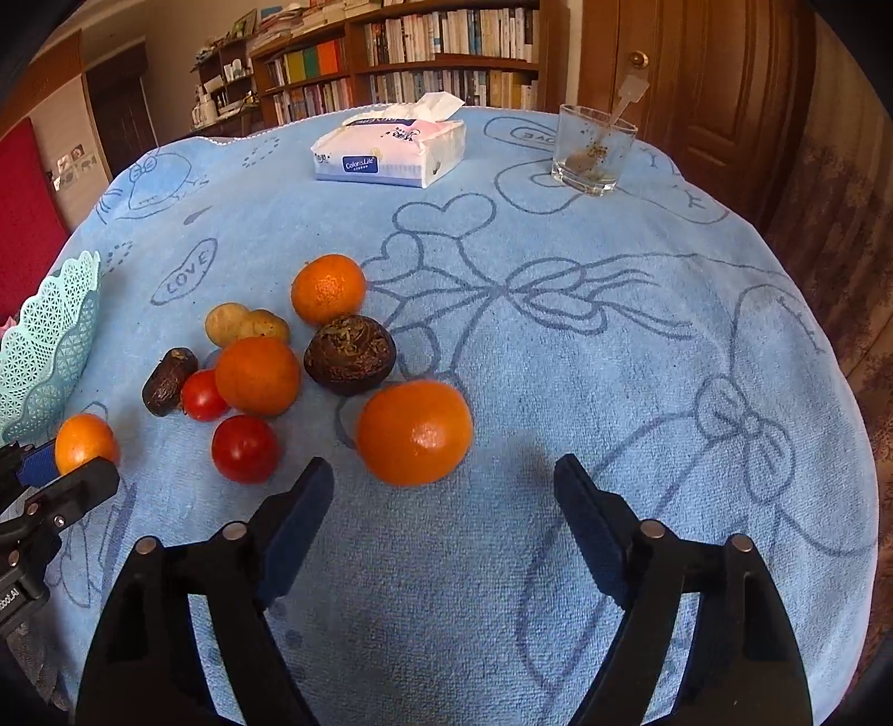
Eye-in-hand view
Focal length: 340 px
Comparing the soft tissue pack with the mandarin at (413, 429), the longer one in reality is the soft tissue pack.
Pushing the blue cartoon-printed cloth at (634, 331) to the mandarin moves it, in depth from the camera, closer
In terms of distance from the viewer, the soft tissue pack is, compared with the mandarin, farther.
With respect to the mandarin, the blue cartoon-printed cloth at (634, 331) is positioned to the right in the frame.
